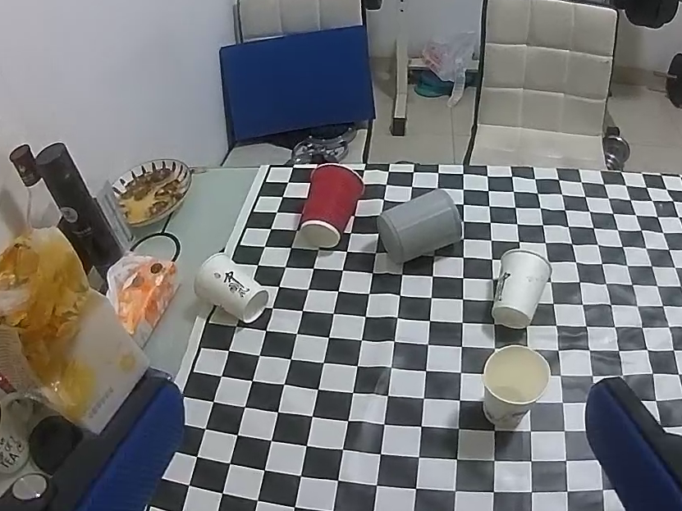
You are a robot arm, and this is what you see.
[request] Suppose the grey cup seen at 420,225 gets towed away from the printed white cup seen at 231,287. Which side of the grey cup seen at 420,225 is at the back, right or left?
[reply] Left
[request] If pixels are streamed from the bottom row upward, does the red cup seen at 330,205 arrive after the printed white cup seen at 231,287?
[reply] Yes
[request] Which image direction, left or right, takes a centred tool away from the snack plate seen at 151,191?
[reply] Right
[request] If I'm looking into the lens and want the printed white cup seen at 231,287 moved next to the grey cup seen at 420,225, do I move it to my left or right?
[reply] Left
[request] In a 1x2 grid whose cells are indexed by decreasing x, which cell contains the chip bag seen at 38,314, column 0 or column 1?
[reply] Column 1
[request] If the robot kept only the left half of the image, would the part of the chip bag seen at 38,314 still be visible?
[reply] Yes
